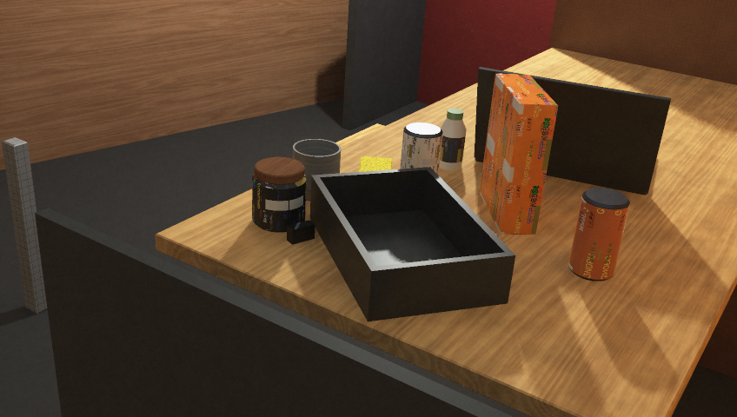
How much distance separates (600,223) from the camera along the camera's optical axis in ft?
3.645

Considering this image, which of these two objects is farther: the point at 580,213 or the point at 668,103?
the point at 668,103

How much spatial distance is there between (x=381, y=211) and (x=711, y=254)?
1.715 ft

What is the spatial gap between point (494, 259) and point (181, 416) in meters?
0.442

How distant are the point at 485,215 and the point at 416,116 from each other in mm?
484

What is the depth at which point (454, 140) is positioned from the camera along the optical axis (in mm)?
1466

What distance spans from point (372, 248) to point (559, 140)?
45.5 centimetres

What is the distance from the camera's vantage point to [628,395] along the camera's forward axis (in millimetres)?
920

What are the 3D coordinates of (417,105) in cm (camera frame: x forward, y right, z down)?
(461.4, 28.3, -59.4)

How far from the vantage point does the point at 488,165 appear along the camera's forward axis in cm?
135.2

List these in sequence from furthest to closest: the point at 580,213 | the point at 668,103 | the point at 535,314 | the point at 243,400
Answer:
the point at 668,103, the point at 580,213, the point at 535,314, the point at 243,400

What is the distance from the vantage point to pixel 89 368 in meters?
1.071

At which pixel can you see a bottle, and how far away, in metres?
(453,140), 1.466 metres

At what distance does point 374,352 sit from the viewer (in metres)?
2.438

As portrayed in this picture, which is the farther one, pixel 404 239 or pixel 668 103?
pixel 668 103

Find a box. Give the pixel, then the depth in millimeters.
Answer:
(517, 153), 1209 millimeters

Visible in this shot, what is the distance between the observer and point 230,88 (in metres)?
4.096

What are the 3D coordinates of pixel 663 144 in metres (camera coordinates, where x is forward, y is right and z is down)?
(1.694, 0.625, -0.135)

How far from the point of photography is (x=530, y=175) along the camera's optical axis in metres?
1.227
